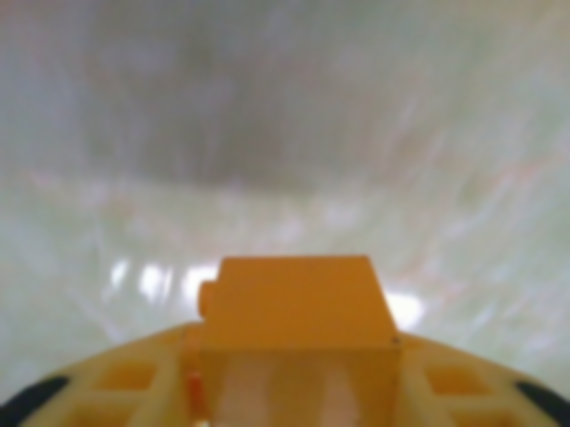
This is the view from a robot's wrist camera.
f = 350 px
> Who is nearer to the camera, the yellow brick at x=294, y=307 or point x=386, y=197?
Comparing the yellow brick at x=294, y=307 and point x=386, y=197, the smaller distance from the camera belongs to the yellow brick at x=294, y=307.
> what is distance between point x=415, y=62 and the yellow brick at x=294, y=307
The segment joining point x=415, y=62 and the yellow brick at x=294, y=307 has a length of 11.9 cm.
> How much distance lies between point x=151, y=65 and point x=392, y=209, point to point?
The Euclidean distance from point x=151, y=65 to point x=392, y=209 measures 11.7 cm.
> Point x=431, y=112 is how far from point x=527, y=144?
The vector from point x=527, y=144 to point x=431, y=112 has a length of 5.0 cm.
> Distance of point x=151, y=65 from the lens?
Point x=151, y=65 lies at roughly 13.4 cm from the camera.
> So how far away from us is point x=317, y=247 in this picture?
The camera is separated from point x=317, y=247 by 15.9 cm.
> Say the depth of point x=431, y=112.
The distance from the camera to point x=431, y=112 is 14.9 cm.
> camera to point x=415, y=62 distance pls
Measured from the camera, point x=415, y=62 is 14.4 cm away.
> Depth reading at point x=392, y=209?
The picture puts point x=392, y=209 at a depth of 15.9 cm.
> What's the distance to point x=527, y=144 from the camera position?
The camera's distance to point x=527, y=144 comes out to 15.8 cm.
